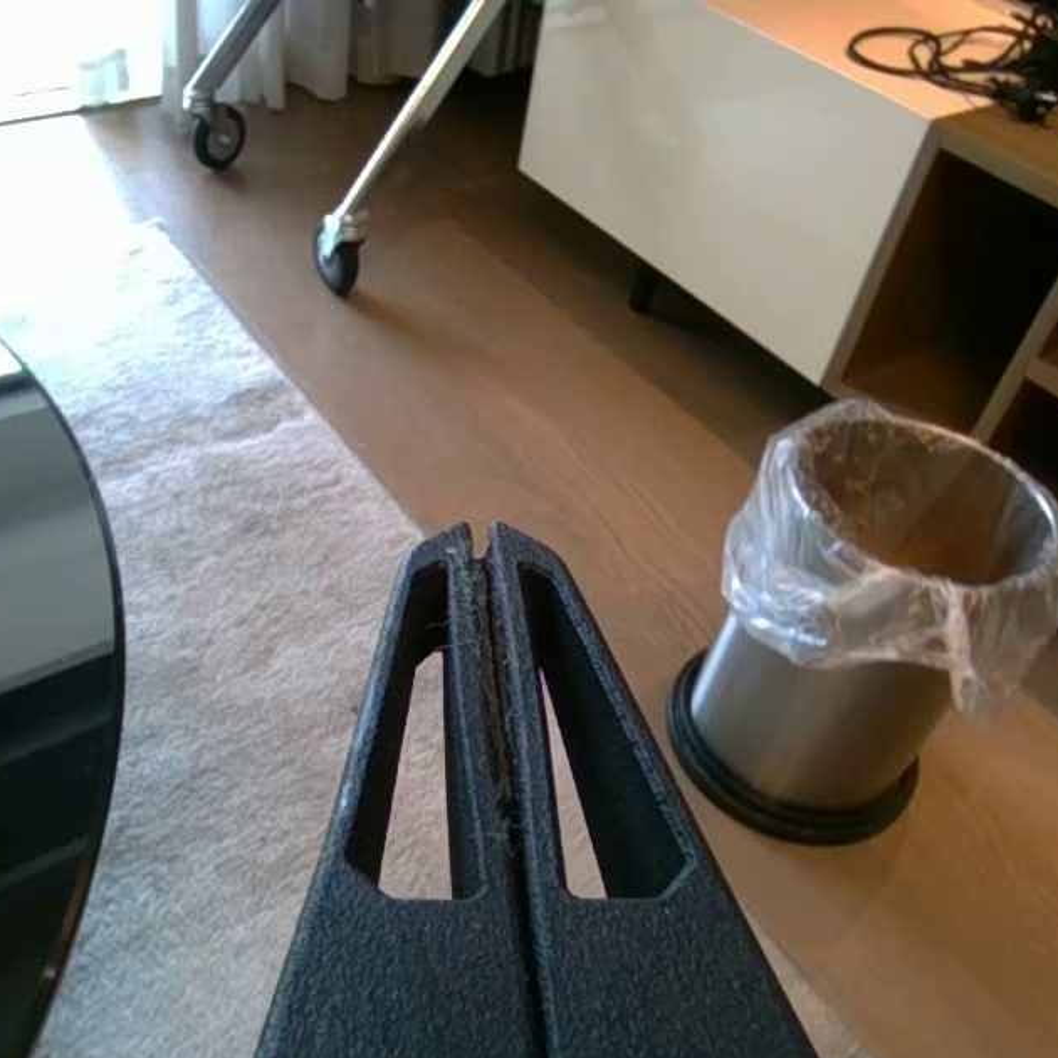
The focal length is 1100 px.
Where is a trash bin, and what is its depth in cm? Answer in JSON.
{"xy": [902, 573], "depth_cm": 74.6}
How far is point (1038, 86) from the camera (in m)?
1.07
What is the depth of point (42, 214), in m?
1.63
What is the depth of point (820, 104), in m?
1.13
